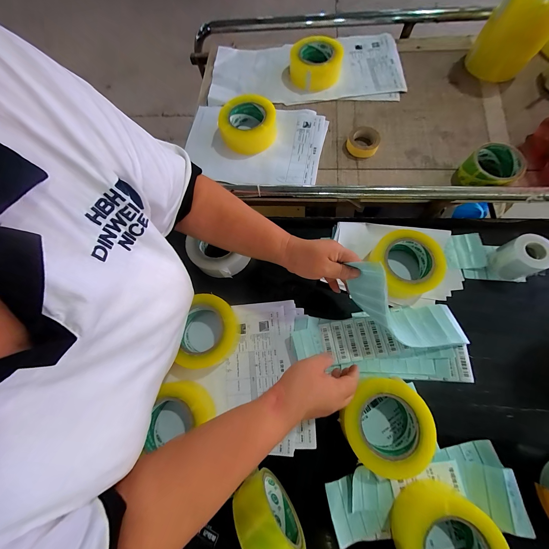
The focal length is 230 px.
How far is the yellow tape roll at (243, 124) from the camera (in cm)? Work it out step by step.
Endpoints: (247, 94), (247, 155)
Actual span ≈ 14.2 cm
Apparent span = 155 − 94 = 61 px
Depth = focal length × actual span ÷ apparent span = 230 × 14.2 ÷ 61 = 53.5 cm
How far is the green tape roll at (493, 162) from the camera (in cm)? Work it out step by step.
Endpoints: (456, 169), (525, 169)
Actual span ≈ 14.3 cm
Apparent span = 525 − 456 = 69 px
Depth = focal length × actual span ÷ apparent span = 230 × 14.3 ÷ 69 = 47.7 cm
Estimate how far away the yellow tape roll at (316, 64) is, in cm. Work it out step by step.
Endpoints: (316, 35), (316, 92)
Actual span ≈ 14.6 cm
Apparent span = 92 − 35 = 57 px
Depth = focal length × actual span ÷ apparent span = 230 × 14.6 ÷ 57 = 58.9 cm
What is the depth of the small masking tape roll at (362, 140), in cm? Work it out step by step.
Endpoints: (345, 142), (379, 142)
Actual span ≈ 7.9 cm
Apparent span = 379 − 345 = 34 px
Depth = focal length × actual span ÷ apparent span = 230 × 7.9 ÷ 34 = 53.4 cm
